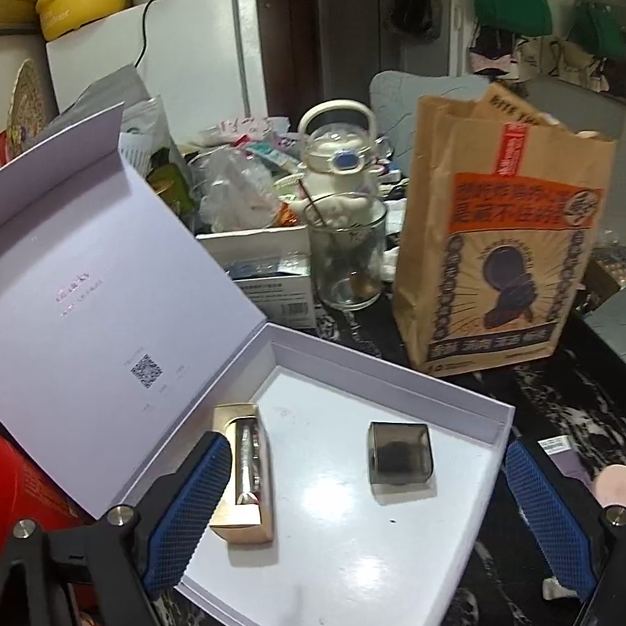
> How far are the tall brown paper bag near x=497, y=261 and the open white gift box near x=306, y=612 from each other in inches?
11.6 inches
> Does the small grey metal cube have a width larger than 3 inches? True or false?
False
> Of the kettle-shaped bottle and the gold case, which lies nearer to the camera?
The gold case
> Figure out whether the tall brown paper bag or the open white gift box is nearer the camera.
The open white gift box
